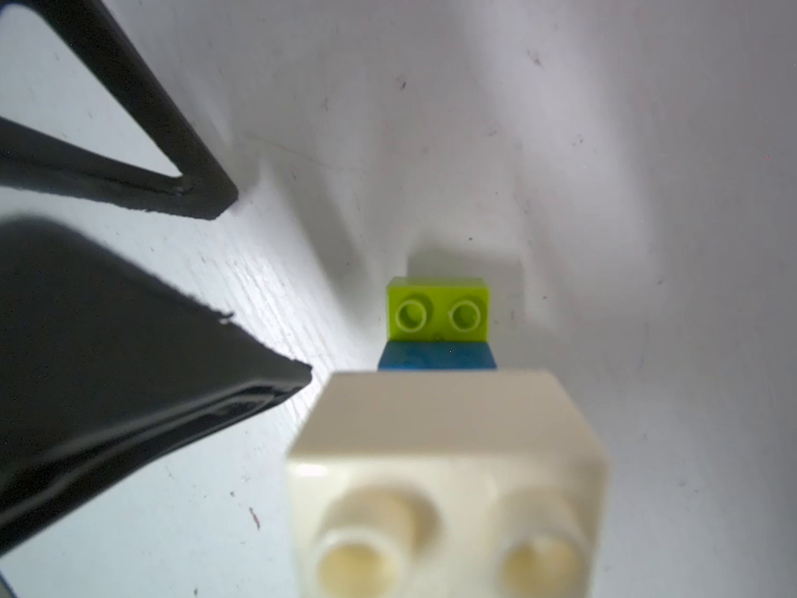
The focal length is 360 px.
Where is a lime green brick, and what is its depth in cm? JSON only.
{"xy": [435, 308], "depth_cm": 11.4}
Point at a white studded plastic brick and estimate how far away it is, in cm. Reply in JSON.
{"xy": [488, 520], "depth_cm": 4.6}
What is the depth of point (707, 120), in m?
0.129
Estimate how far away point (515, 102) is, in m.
0.127
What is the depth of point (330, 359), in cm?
14.2
